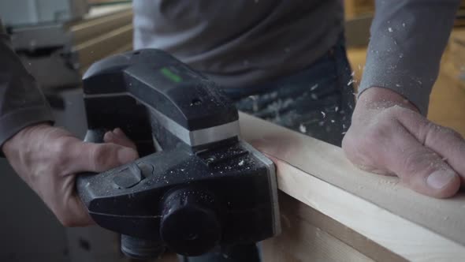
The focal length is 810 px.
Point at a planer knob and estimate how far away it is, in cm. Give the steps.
Position in the image: (190, 221)
Opposite edges: (186, 187), (194, 256)
Apparent span = sqrt((194 - 186)^2 + (256 - 187)^2) = 69 px
True span ≈ 6.0 cm
Distance = focal length * true span / apparent span = 810 * 6.0 / 69 = 70.4 cm
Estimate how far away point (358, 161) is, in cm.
71.4
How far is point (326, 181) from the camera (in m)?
0.696
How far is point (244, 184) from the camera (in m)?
0.718
